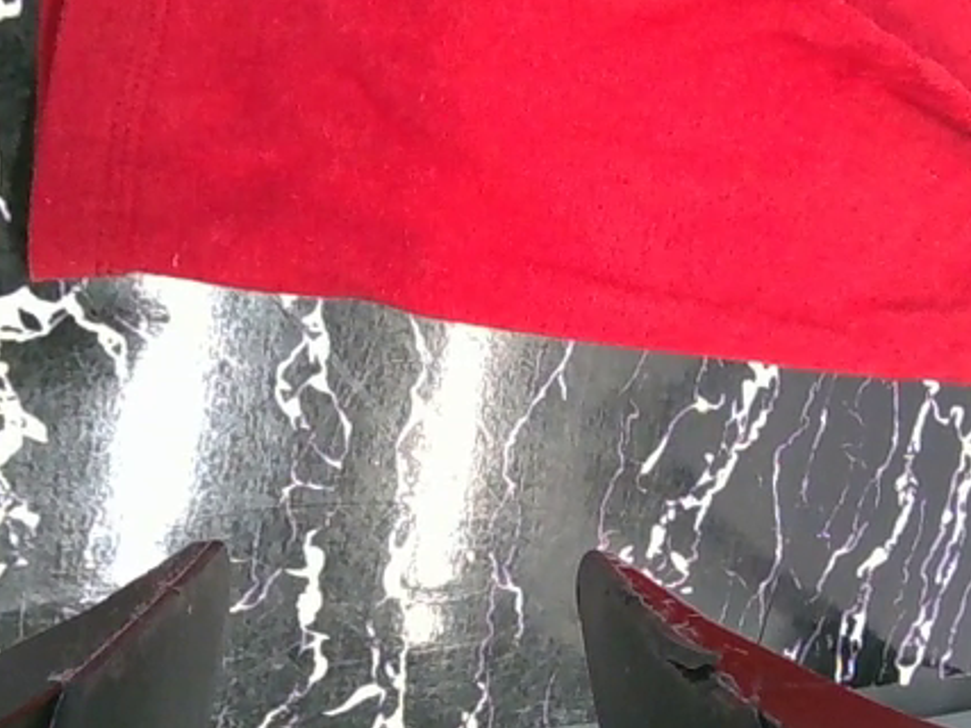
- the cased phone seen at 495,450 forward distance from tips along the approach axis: No cased phone in view.
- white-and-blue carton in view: No.
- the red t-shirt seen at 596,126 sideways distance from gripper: Right 6cm.
